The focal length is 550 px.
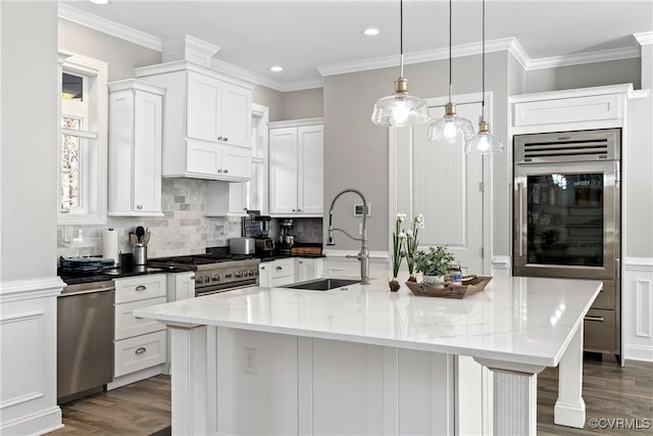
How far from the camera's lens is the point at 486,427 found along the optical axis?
2562 millimetres

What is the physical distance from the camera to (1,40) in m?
3.00

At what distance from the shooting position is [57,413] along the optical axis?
3297mm

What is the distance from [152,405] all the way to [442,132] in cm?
256

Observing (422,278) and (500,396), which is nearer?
(500,396)

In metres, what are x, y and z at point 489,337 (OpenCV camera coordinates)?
(0.56, 0.41, 1.90)

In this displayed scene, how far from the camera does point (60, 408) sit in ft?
11.4

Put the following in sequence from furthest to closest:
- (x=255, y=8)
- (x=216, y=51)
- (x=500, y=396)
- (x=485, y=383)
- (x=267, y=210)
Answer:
(x=267, y=210)
(x=216, y=51)
(x=255, y=8)
(x=485, y=383)
(x=500, y=396)

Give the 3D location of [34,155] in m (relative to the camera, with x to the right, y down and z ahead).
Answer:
(-1.69, -0.36, 3.18)

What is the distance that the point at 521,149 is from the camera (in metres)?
5.01

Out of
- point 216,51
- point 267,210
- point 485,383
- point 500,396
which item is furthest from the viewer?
point 267,210

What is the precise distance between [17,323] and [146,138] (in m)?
1.97

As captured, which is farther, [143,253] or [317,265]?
[317,265]

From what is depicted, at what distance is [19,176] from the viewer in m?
3.09

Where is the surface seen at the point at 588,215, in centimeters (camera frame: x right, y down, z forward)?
(229, -2, 481)

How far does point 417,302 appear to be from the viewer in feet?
8.64

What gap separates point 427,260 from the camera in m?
2.85

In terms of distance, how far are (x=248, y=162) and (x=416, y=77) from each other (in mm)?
1864

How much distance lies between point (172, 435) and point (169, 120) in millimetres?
2924

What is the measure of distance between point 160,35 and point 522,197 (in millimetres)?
3531

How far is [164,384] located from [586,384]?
316 centimetres

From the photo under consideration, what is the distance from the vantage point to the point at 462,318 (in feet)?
7.35
